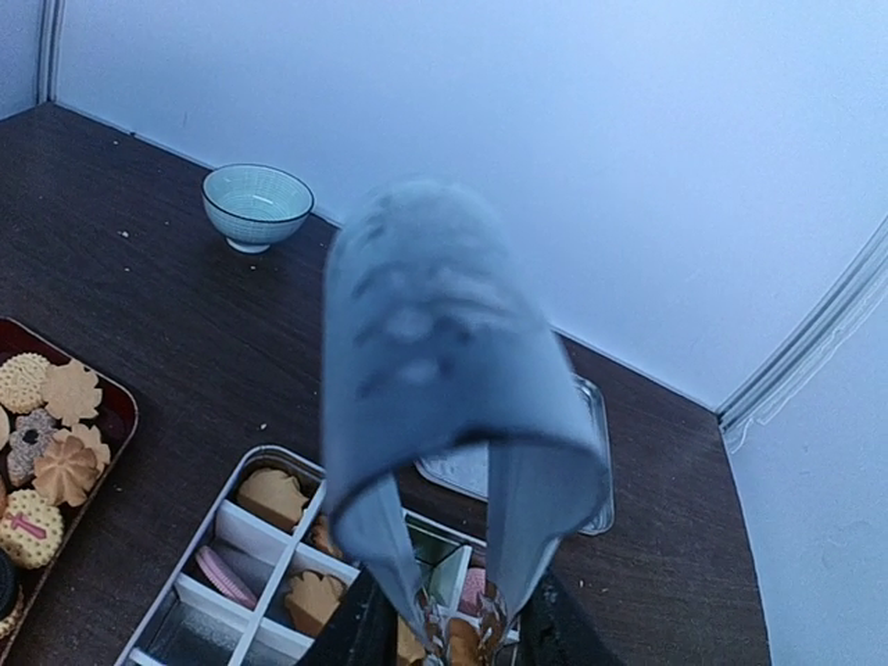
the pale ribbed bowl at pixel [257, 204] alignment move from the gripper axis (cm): left by 20.4 and up by 2.5
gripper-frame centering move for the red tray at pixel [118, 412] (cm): left by 21.8 and down by 6.3
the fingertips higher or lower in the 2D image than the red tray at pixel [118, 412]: lower
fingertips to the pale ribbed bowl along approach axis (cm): 40.0
